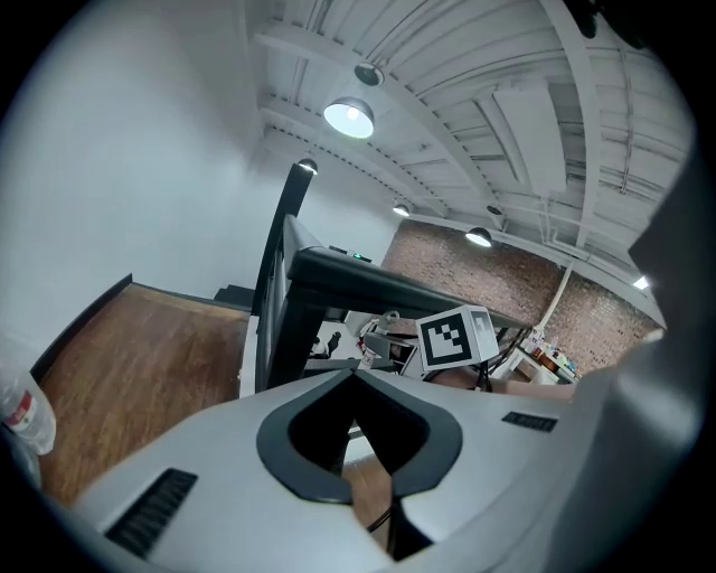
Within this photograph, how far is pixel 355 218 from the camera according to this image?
19.263 ft

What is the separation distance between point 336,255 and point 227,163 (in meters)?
5.524

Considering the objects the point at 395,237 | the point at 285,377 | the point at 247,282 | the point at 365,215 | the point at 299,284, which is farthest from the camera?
the point at 395,237

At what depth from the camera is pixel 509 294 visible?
3161 mm

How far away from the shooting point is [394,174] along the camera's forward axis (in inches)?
152.47

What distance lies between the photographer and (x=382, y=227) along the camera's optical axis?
6502 millimetres

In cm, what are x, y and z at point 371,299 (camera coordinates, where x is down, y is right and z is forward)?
(2.3, 2.5, 27.1)

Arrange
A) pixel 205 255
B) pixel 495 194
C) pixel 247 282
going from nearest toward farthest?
pixel 495 194, pixel 205 255, pixel 247 282

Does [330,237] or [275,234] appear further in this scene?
[330,237]

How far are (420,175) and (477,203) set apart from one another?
66.37 inches

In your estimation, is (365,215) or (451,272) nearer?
(451,272)

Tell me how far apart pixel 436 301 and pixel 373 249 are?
259.30 inches

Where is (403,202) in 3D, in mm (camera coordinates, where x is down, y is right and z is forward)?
(-3295, 1852, 6179)

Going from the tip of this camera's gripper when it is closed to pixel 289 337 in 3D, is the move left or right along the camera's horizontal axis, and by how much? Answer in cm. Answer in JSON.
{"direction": "left", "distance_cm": 11.6}

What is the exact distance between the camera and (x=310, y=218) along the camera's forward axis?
5208 mm

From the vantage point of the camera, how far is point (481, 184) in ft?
8.098

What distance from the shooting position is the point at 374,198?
5.817 meters

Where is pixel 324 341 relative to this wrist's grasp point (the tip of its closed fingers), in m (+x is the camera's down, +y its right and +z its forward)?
(2.049, -1.170, 5.872)

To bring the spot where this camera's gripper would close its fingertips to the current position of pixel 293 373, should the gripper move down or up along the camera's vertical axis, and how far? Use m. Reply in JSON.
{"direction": "down", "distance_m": 0.112}

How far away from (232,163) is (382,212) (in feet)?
17.051

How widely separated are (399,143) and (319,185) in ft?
9.478

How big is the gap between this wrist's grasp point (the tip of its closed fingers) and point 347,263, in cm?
14.5

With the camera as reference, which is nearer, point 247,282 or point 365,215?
point 247,282

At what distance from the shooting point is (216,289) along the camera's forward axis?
183.51 inches

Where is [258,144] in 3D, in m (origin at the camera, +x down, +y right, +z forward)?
(-3.984, -2.769, 3.576)

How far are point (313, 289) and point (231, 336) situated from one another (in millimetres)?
1323

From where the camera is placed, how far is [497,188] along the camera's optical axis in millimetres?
2582
